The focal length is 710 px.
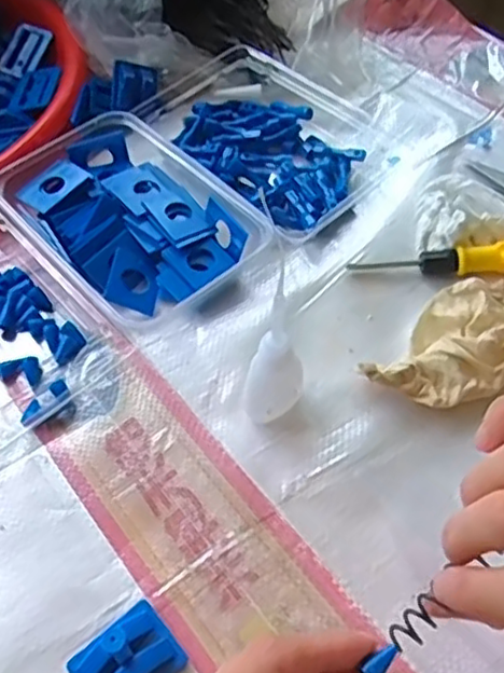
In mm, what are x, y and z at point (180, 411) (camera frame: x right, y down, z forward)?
(-39, 41, 389)

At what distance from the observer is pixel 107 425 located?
0.388m

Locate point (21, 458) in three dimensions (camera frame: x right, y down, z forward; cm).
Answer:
(-12.5, 6.6, 37.9)

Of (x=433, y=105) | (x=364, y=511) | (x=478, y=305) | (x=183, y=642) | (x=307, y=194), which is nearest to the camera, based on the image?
(x=183, y=642)

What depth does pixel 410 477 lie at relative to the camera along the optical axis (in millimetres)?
372

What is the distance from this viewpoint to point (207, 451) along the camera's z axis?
14.76 inches

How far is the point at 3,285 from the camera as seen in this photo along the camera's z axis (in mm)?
438

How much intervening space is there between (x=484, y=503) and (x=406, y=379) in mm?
133

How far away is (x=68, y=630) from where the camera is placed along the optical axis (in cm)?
33.1

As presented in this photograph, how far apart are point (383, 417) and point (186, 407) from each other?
10.7 centimetres

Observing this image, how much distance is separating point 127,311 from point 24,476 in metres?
0.113

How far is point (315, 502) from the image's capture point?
36.1cm

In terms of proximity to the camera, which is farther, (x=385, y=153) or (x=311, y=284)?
(x=385, y=153)

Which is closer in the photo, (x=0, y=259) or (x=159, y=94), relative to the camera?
(x=0, y=259)

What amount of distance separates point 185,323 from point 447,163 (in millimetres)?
223

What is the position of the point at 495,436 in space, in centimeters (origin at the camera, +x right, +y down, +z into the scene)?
(9.2, 3.8, 27.5)

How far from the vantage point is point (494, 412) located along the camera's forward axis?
0.908ft

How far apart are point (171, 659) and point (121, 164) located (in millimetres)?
317

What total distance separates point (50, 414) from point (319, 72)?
318 mm

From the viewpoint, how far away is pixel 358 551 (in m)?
0.348

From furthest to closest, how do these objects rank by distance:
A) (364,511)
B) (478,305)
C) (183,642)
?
1. (478,305)
2. (364,511)
3. (183,642)

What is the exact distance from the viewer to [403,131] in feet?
1.724

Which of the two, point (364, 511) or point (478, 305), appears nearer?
point (364, 511)
